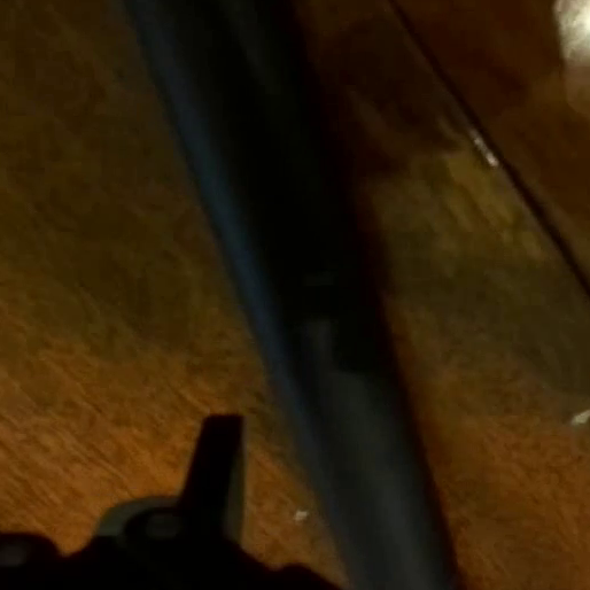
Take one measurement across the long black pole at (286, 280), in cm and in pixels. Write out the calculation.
Physical size ≈ 2.6 cm
Endpoints: (240, 299), (363, 251)
Size in the image = √((363 − 240)² + (299 − 251)²) = 132 px
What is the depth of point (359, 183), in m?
0.159
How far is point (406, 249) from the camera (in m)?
0.166
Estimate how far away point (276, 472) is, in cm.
20.1
